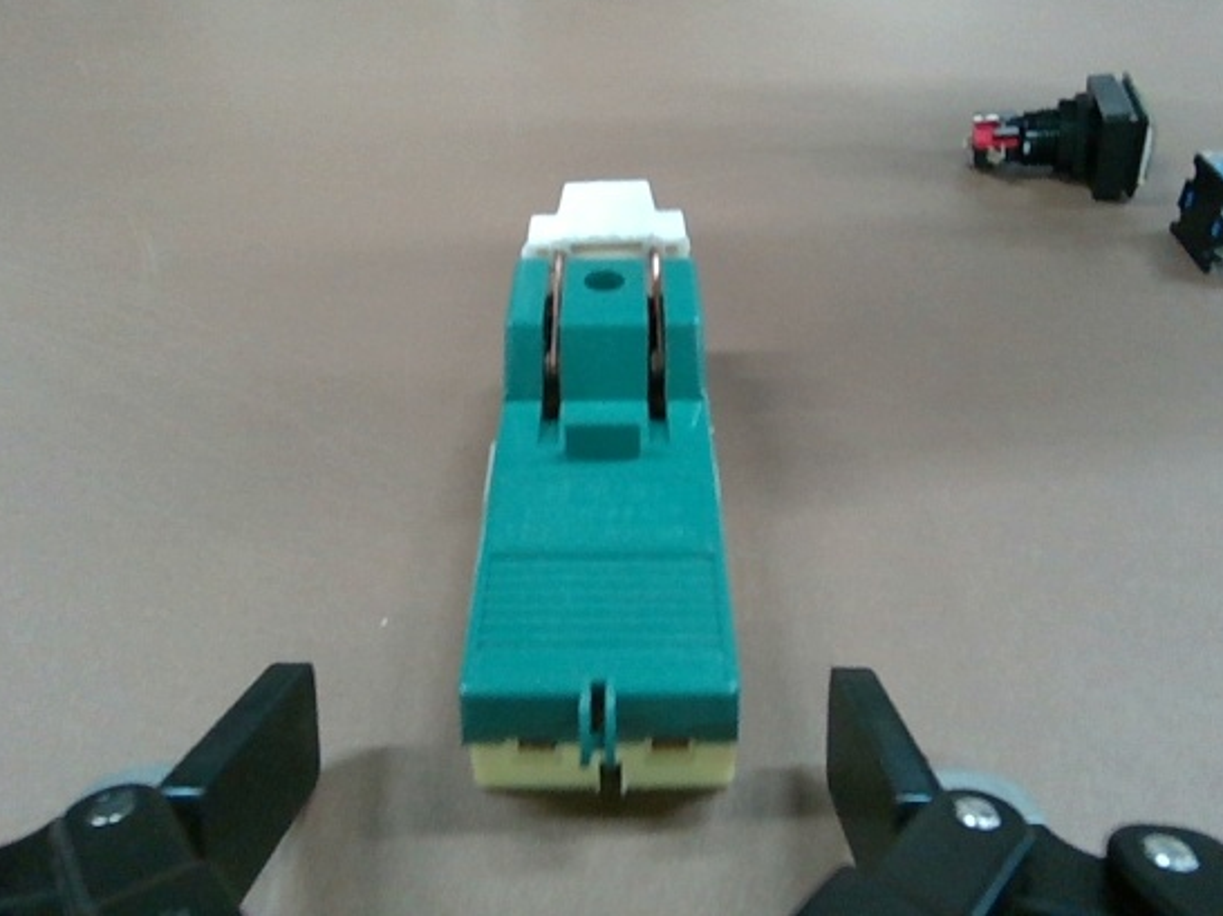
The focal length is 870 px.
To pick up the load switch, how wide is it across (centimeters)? 4.3
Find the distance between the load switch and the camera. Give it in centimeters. 15.6
